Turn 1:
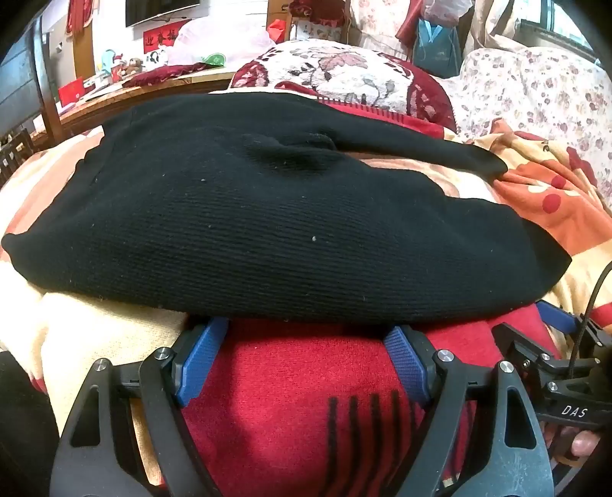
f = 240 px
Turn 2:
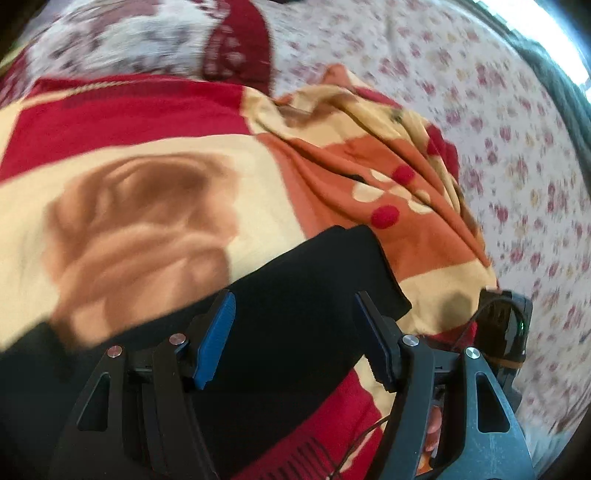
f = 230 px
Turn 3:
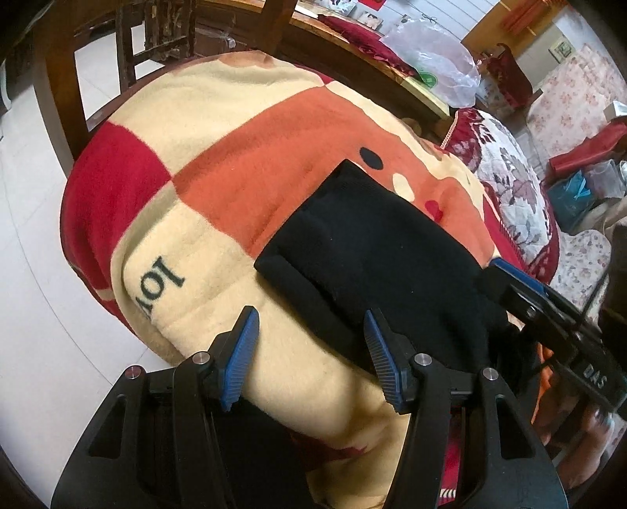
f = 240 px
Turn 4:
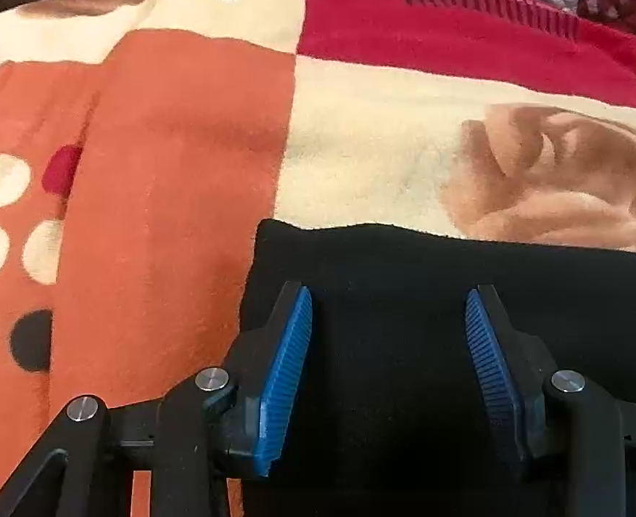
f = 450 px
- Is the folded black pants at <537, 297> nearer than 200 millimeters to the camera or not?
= yes
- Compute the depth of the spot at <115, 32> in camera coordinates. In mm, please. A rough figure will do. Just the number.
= 242
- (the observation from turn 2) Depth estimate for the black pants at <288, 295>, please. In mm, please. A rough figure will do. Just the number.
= 166
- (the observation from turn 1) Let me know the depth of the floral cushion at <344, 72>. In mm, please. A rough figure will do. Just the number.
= 374
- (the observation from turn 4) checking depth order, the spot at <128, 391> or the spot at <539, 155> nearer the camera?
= spot at <128, 391>
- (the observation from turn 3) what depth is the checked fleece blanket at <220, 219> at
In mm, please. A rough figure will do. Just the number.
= 150
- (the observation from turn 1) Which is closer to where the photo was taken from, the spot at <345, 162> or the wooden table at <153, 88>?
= spot at <345, 162>
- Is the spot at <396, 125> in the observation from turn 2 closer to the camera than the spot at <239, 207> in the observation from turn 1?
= no
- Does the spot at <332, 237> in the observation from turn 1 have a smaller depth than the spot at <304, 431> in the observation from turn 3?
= yes
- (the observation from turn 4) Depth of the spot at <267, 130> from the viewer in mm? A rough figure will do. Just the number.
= 196
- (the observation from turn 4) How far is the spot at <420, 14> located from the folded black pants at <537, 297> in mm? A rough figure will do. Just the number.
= 236
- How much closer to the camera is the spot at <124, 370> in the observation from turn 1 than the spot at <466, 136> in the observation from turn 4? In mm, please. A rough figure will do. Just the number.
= 147
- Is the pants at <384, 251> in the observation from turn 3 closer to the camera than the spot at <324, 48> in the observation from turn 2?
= yes
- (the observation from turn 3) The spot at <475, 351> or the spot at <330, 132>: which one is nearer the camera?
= spot at <475, 351>
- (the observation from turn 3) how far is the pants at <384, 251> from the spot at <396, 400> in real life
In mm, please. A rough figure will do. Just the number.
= 111
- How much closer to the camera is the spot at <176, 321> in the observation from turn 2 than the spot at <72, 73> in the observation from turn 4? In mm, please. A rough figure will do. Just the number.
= 106
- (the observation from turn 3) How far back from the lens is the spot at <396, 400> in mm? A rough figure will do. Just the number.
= 67
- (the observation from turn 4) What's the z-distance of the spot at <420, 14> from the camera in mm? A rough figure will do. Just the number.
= 275
